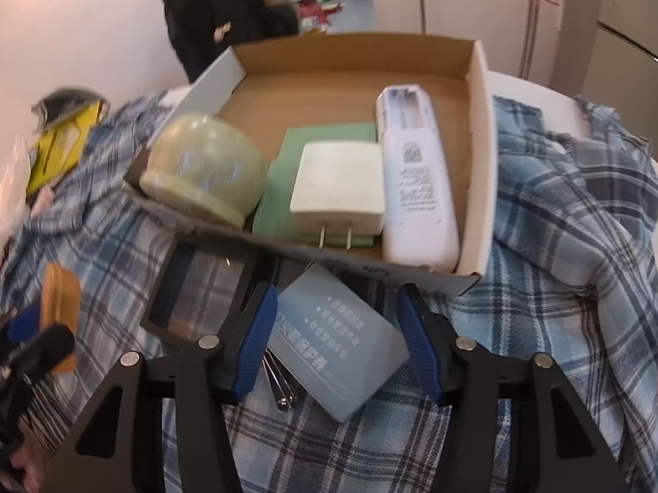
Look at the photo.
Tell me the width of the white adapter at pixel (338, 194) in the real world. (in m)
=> 0.045 m
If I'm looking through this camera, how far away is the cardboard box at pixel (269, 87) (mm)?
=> 251 mm
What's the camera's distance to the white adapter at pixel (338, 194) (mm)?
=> 136 mm
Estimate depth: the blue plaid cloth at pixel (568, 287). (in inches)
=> 4.3 in
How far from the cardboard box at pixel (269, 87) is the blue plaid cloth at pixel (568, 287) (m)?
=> 0.290 m
